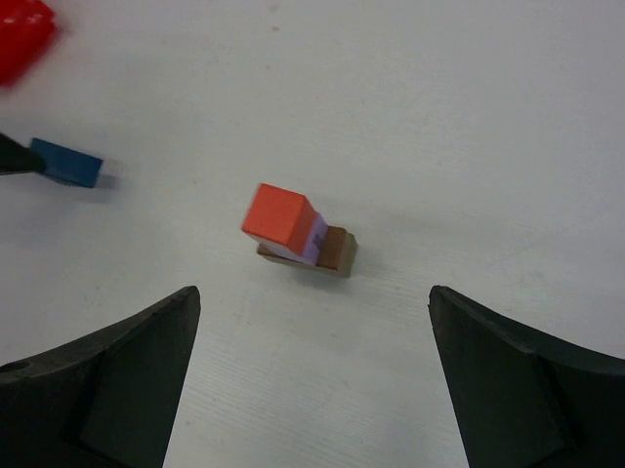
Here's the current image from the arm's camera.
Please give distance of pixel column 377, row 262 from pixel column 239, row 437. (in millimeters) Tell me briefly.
Straight line: 172 mm.

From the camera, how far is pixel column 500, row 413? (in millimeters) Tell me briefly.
92 mm, roughly.

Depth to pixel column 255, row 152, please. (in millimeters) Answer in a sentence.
It's roughly 354 mm from the lens.

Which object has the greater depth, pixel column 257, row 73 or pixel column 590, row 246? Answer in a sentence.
Pixel column 257, row 73 is the farther one.

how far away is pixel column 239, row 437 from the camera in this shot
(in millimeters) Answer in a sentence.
I'd estimate 293 mm.

